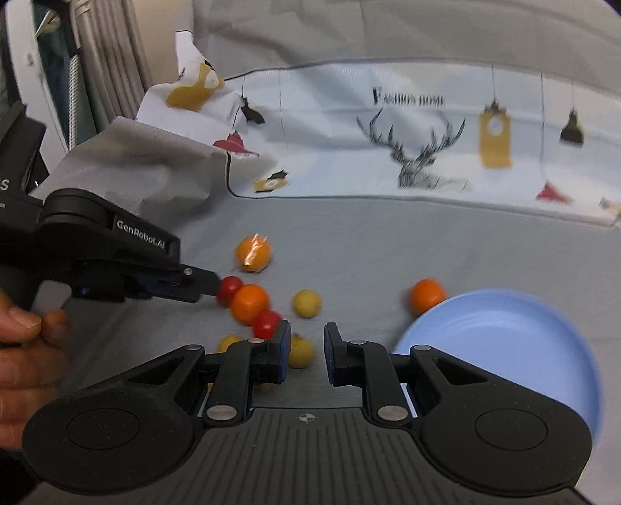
Question: Starting at the middle of the photo, does the path to the blue plate at x=505, y=332 head towards or away from the right border?
Answer: towards

Question: Suppose you trimmed away the right half of the picture. Would most of the blue plate at x=505, y=332 remain?
Answer: no

